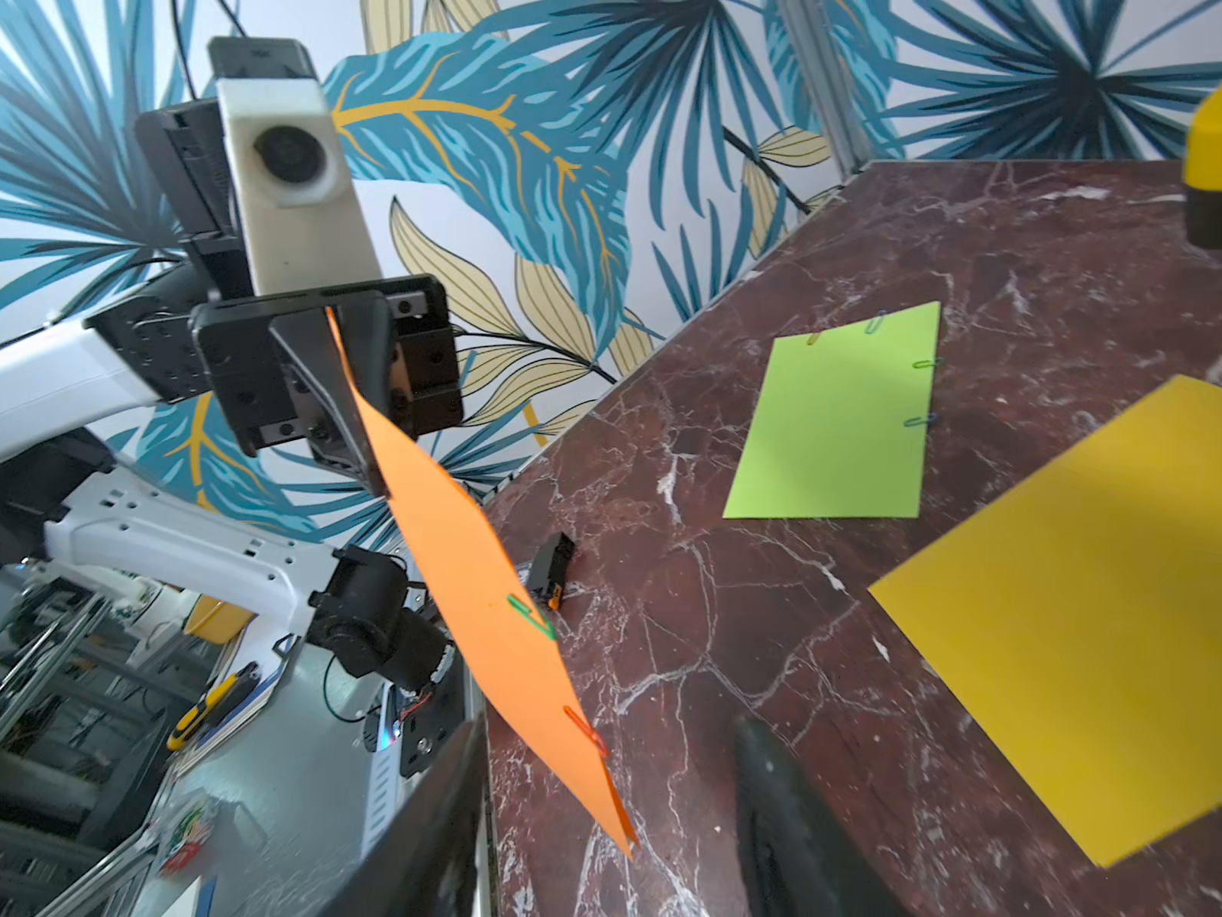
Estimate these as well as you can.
Query: At what distance from the camera does the lime green sheet at <830, 429> appear in centimetres? Leave out the unit.
Result: 43.3
Query: Determine whether the lime green sheet at <830, 429> is wider than 10 cm.
Result: Yep
